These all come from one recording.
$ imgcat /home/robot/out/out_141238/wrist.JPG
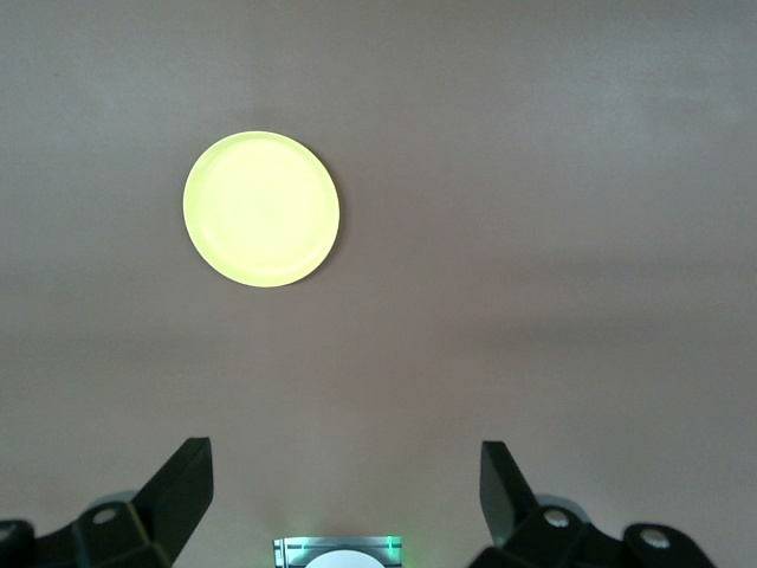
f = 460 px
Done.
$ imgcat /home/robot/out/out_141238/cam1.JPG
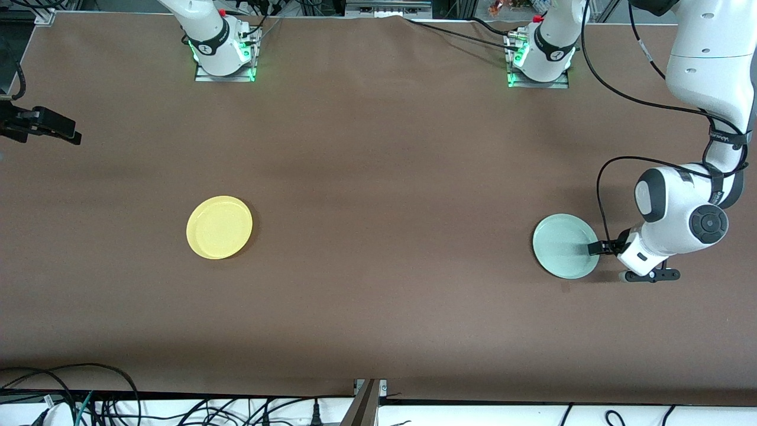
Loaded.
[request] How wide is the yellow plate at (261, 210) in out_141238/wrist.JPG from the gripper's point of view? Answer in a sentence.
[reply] To fit around the yellow plate at (261, 210) in out_141238/wrist.JPG, the fingers should spread 186 mm.
